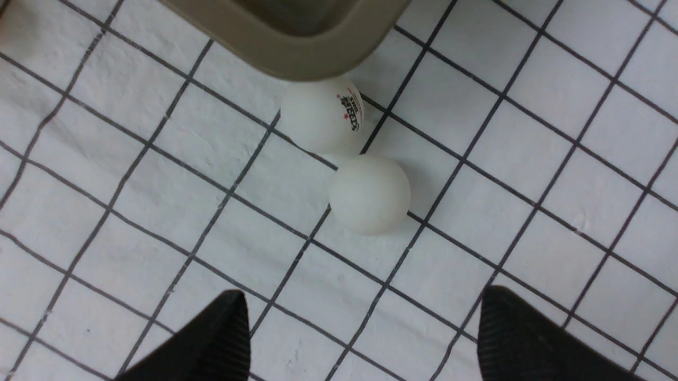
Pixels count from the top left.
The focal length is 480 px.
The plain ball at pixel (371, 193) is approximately 0.04 m in width.
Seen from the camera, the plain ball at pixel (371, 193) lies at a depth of 0.23 m.
